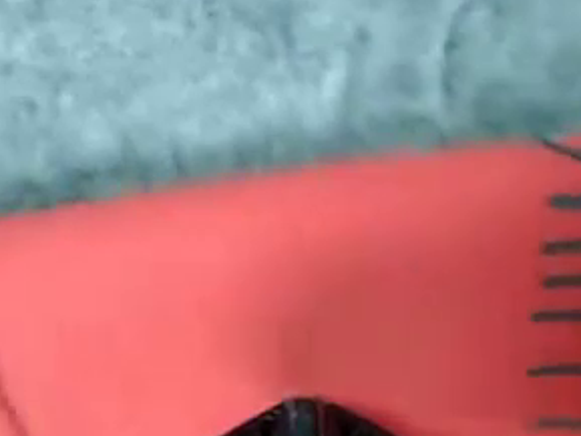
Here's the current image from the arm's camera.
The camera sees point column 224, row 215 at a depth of 11.5 cm.
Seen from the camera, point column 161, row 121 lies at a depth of 11.8 cm.
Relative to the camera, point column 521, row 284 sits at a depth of 11.6 cm.
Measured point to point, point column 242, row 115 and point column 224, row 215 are 1.3 cm apart.
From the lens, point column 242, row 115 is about 11.7 cm away.
